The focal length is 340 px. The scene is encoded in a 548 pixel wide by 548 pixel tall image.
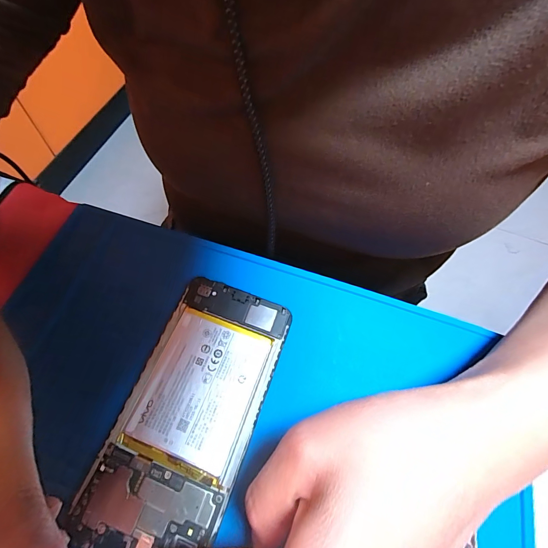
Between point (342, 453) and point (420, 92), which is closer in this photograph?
point (342, 453)

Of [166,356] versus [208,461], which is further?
[166,356]

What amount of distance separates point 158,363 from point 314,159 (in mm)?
144

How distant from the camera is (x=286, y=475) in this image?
12.7 cm

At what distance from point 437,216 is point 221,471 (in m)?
0.171

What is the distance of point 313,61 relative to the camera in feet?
0.474

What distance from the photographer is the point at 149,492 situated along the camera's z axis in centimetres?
16.6

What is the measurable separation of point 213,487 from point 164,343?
80 millimetres

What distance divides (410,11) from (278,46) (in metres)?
0.052

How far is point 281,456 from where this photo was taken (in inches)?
5.19

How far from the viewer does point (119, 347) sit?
0.202m

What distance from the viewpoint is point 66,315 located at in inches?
8.15

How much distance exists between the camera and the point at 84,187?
116.8cm

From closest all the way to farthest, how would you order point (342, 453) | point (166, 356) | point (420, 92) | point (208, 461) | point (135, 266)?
point (342, 453) → point (420, 92) → point (208, 461) → point (166, 356) → point (135, 266)

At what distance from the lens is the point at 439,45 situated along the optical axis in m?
0.137

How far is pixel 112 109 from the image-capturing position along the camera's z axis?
1236mm

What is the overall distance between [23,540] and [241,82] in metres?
0.185

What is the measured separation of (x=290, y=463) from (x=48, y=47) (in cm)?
30.3

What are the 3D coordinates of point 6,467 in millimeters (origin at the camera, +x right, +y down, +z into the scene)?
(-86, 62, 105)

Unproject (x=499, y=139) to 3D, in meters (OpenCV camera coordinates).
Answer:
(0.096, -0.058, 0.150)

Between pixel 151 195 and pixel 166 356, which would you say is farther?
pixel 151 195

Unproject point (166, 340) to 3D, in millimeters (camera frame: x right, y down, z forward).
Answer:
(-65, 40, 202)

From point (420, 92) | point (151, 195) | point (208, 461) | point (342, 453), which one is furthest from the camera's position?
point (151, 195)
